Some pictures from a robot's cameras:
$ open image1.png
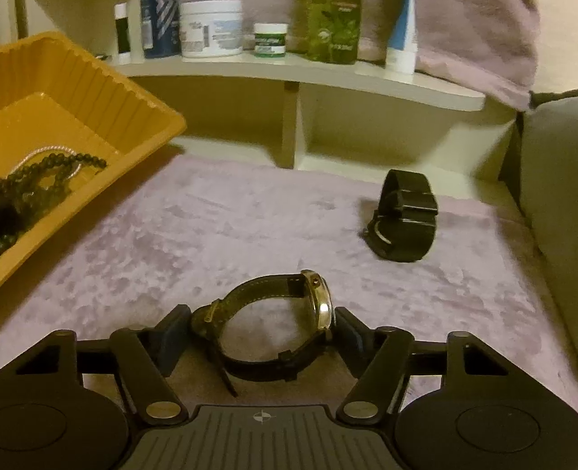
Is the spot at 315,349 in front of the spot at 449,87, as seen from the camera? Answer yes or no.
Yes
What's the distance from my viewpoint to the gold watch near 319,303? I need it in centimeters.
13.2
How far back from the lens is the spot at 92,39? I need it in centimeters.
35.7
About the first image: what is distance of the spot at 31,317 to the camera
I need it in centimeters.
15.1
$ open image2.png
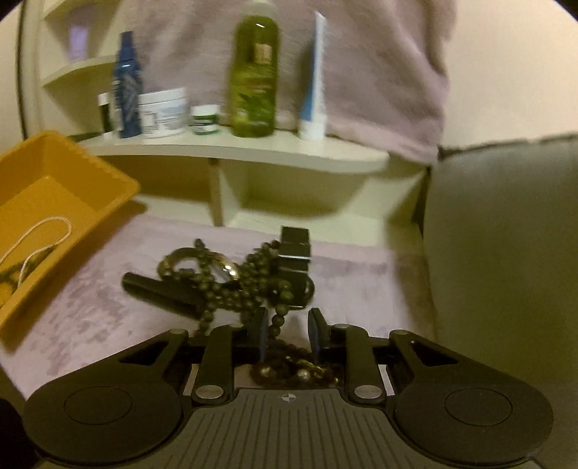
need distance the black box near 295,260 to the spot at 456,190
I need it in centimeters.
15.8
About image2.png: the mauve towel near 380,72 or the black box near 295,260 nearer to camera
black box
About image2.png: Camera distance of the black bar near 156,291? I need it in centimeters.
19.6
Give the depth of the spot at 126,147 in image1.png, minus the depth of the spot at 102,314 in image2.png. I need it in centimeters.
11.4
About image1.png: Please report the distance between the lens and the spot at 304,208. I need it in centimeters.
25.5
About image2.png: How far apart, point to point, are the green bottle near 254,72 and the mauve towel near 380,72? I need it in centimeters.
13.0
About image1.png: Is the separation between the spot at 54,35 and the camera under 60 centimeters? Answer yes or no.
Yes
